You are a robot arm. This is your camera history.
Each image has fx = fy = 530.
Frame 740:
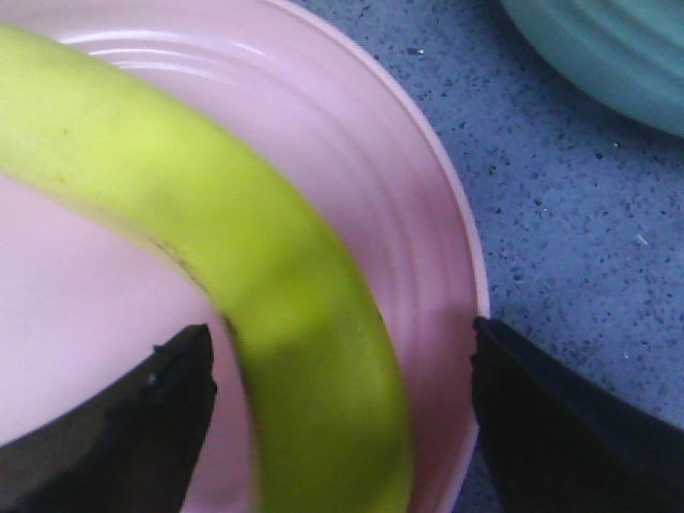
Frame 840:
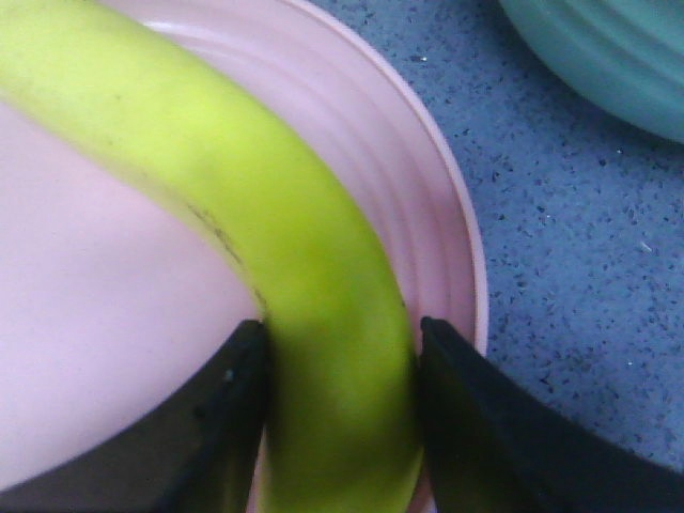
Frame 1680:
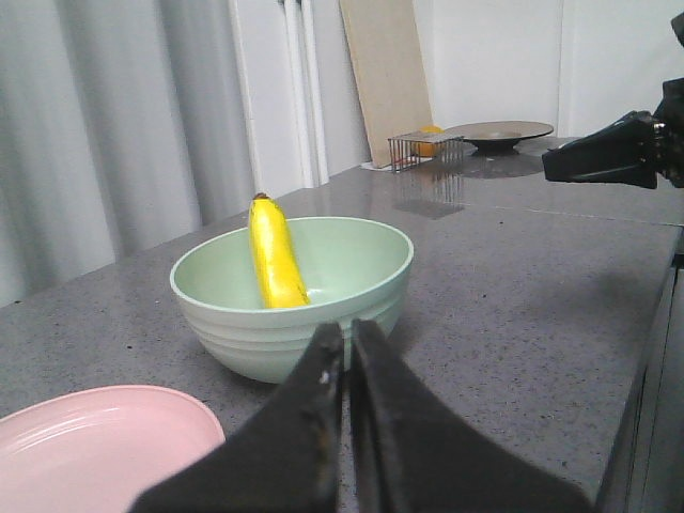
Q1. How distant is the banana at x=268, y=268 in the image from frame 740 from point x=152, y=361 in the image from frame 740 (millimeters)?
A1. roughly 33 mm

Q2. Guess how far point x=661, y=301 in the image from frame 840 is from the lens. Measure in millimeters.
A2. roughly 171 mm

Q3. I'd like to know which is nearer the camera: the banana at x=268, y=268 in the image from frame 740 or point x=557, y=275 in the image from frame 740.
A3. the banana at x=268, y=268 in the image from frame 740

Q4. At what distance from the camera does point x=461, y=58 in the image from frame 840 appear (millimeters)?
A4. roughly 192 mm

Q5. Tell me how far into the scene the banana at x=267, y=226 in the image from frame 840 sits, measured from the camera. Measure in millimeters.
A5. roughly 109 mm

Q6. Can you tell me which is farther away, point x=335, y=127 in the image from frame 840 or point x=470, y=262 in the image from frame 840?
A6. point x=335, y=127 in the image from frame 840

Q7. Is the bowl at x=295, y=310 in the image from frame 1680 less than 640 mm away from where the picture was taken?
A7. yes

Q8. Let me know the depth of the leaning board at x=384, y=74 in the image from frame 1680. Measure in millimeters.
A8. roughly 1127 mm

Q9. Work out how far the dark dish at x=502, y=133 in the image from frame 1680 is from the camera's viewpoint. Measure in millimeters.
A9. roughly 1229 mm

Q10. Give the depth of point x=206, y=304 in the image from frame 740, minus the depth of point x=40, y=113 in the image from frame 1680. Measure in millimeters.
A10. -500 mm

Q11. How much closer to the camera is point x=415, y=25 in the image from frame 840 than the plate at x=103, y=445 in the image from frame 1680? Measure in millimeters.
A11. 175 mm

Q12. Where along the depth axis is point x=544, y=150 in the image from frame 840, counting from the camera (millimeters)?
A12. roughly 184 mm

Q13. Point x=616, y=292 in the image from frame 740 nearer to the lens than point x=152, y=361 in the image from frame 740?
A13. no

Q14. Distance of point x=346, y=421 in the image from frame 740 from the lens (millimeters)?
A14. roughly 114 mm

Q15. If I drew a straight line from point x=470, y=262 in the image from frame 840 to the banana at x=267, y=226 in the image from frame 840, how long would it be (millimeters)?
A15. roughly 61 mm

